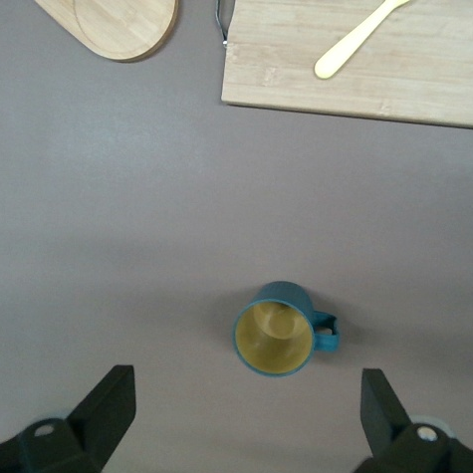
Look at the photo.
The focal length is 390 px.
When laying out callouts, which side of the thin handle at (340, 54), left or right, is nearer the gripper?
Left.
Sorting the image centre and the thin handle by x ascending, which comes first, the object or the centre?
The centre.
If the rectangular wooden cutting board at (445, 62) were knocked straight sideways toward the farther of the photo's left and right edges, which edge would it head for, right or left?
Left.
